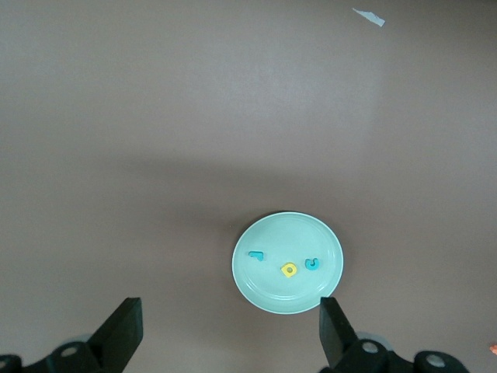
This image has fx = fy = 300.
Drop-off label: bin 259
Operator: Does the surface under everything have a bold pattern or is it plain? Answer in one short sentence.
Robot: It is a plain greyish-brown surface with soft shadows and no bold pattern.
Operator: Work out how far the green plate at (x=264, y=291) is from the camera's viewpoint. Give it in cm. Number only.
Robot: 56.1
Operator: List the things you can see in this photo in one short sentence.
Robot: There is a turquoise plate holding two blue pieces and a yellow one, a pale scrap near the top, a bit of something orange at the right edge, and two black gripper fingers.
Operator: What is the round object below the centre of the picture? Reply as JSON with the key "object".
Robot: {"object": "plate"}
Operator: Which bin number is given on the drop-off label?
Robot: Bin 259
